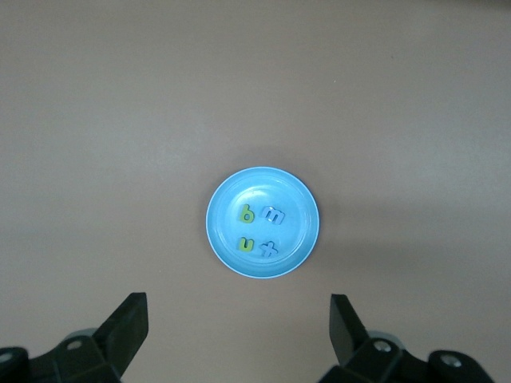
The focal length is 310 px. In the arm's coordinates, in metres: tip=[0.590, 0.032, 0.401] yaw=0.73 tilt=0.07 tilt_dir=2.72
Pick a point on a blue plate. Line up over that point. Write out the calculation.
Blue plate: pixel (261, 215)
Going straight down, the gripper lands at: (259, 223)
Gap right in the picture ≈ 0.005 m
Gap up in the picture ≈ 0.014 m
Picture right, in the arm's axes = (cos(yaw), sin(yaw)) = (cos(0.73), sin(0.73)) = (0.745, 0.667)
Picture up, in the arm's axes = (-sin(yaw), cos(yaw)) = (-0.667, 0.745)
Move = gap right · picture right + gap up · picture up = 0.005 · (0.745, 0.667) + 0.014 · (-0.667, 0.745) = (-0.006, 0.014) m
Goal = tip + move = (0.590, 0.032) + (-0.006, 0.014) = (0.584, 0.046) m
Length of the move = √((-0.006)² + 0.014²) = 0.015 m
Already lined up (within 0.02 m)? 0.015 < 0.02, so yes
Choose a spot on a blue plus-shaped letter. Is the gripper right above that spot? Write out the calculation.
Blue plus-shaped letter: pixel (270, 250)
Going straight down, the gripper lands at: (259, 223)
Gap right in the picture ≈ 0.020 m
Gap up in the picture ≈ -0.050 m
Picture right, in the arm's axes = (cos(yaw), sin(yaw)) = (cos(0.73), sin(0.73)) = (0.745, 0.667)
Picture up, in the arm's axes = (-sin(yaw), cos(yaw)) = (-0.667, 0.745)
Move = gap right · picture right + gap up · picture up = 0.020 · (0.745, 0.667) + (-0.050) · (-0.667, 0.745) = (0.048, -0.024) m
Goal = tip + move = (0.590, 0.032) + (0.048, -0.024) = (0.638, 0.008) m
Length of the move = √(0.048² + (-0.024)²) = 0.054 m
Lined up (within 0.02 m)? 0.054 ≥ 0.02, so no
